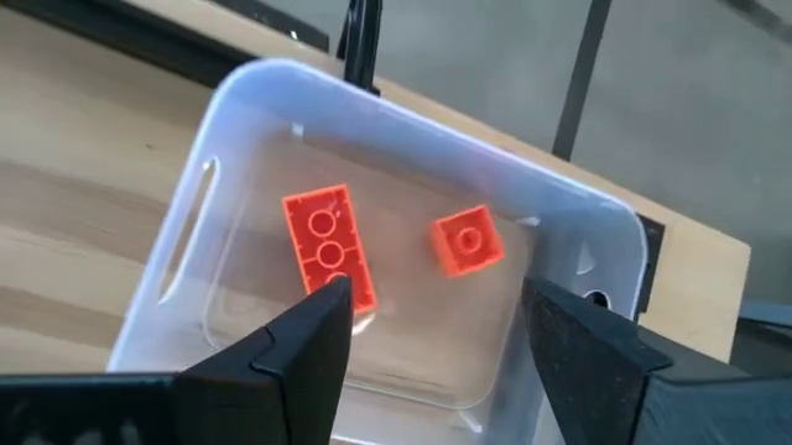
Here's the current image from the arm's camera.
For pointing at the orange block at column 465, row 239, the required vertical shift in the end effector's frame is down.
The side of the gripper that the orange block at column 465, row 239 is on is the right.
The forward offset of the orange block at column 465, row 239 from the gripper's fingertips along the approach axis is 111 mm.
